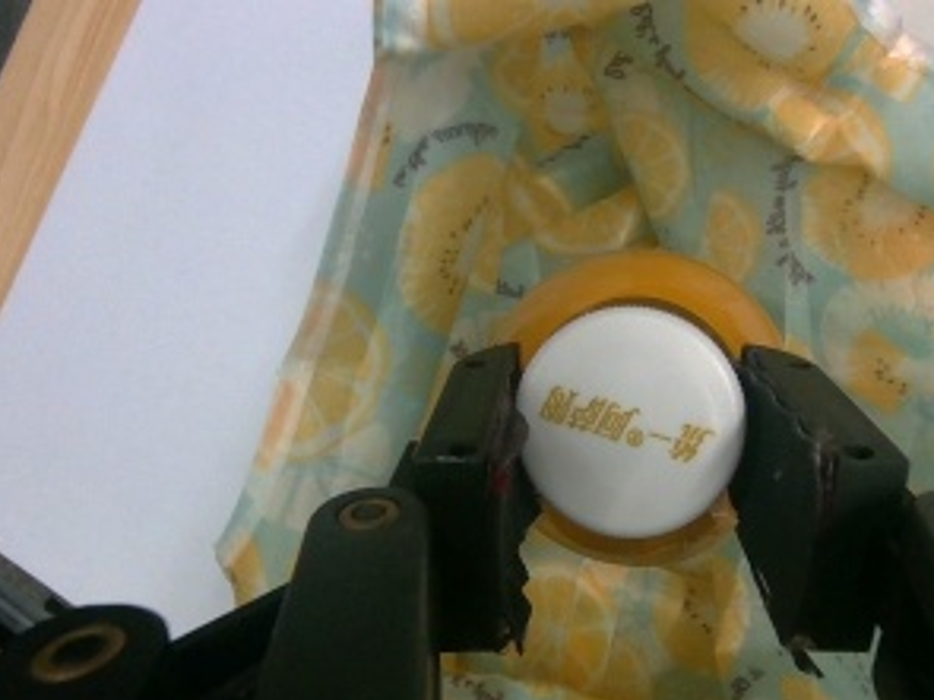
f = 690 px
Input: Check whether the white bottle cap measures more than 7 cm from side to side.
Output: no
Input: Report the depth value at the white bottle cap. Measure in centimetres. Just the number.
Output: 9.5
